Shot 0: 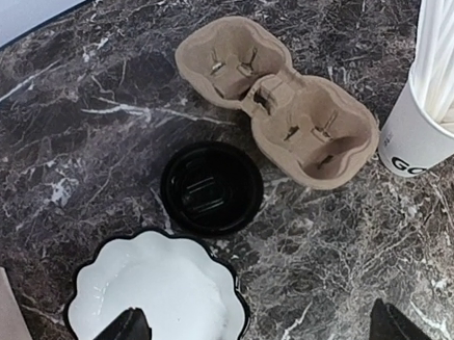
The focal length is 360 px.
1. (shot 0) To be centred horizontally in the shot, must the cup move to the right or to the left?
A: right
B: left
B
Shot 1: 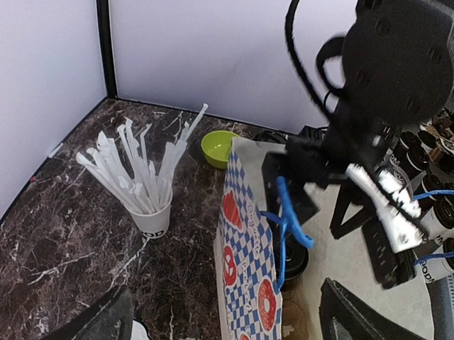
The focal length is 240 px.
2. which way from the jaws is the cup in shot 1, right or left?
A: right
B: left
B
